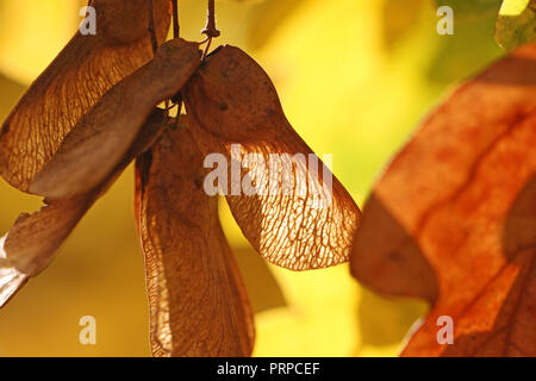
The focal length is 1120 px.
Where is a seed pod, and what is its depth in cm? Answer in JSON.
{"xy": [187, 257], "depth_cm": 17.6}
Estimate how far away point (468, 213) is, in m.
0.15
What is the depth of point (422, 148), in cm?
14.0
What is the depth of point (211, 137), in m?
0.18
